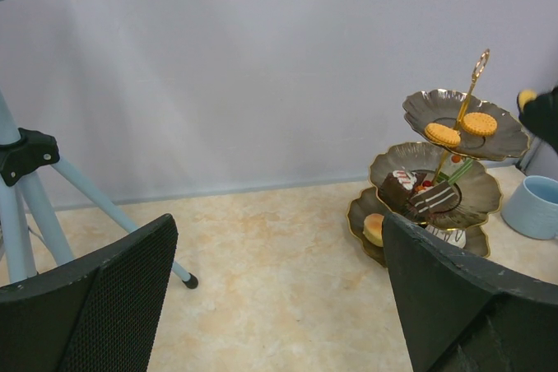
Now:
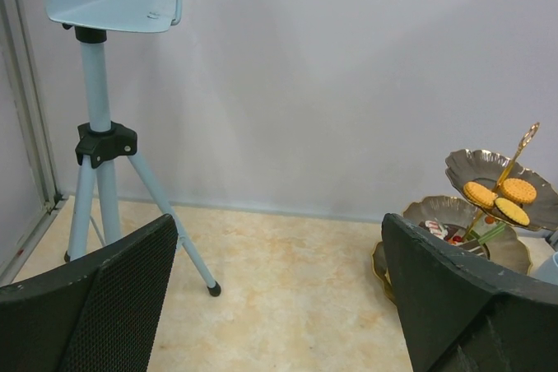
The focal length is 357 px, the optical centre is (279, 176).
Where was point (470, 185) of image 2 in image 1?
[431, 127]
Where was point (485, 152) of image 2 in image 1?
[441, 91]
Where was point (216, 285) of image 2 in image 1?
[191, 277]
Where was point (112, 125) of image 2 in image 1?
[21, 134]
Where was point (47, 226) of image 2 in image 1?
[4, 251]
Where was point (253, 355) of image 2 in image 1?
[241, 340]
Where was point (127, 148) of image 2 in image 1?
[47, 156]
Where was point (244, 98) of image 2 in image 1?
[185, 77]
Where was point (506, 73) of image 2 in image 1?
[453, 4]
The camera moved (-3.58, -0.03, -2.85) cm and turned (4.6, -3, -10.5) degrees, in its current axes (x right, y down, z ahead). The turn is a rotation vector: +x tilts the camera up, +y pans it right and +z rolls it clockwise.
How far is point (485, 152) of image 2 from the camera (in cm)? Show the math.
Match in image 1: (441, 91)
Lens distortion: small
Without the rotation = (441, 91) rotated by (-4.6, 3, 10.5) degrees = (472, 152)
Parallax in x = 472 − 485 = -13 px
Pixels from centre = 472 − 279 = 193 px
Depth = (focal length × move right − pixels from centre × move ahead) ÷ parallax = (357 × (-3.58) − 193 × (-2.85)) ÷ (-13) = (-1278.06 − (-550.05)) ÷ (-13) = -728.01 ÷ (-13) = 56.0 cm
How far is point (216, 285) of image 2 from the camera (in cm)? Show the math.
Match in image 1: (191, 277)
Lens distortion: small
Without the rotation = (191, 277) rotated by (-4.6, 3, 10.5) degrees = (189, 291)
Parallax in x = 189 − 216 = -27 px
Pixels from centre = 189 − 279 = -90 px
Depth = (focal length × move right − pixels from centre × move ahead) ÷ parallax = (357 × (-3.58) − (-90) × (-2.85)) ÷ (-27) = (-1278.06 − 256.5) ÷ (-27) = -1534.56 ÷ (-27) = 56.8 cm
